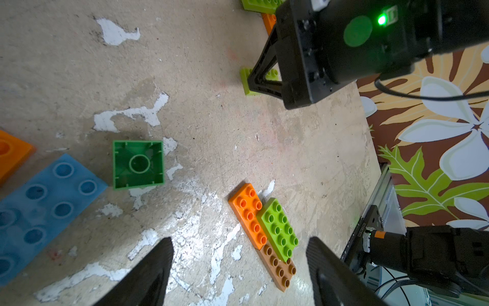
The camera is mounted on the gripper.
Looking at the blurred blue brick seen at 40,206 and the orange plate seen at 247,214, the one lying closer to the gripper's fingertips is the orange plate.
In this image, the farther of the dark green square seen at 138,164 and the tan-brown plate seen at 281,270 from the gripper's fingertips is the tan-brown plate.
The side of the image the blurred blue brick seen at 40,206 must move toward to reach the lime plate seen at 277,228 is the right.
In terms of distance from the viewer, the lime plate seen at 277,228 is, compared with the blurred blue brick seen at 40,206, farther.
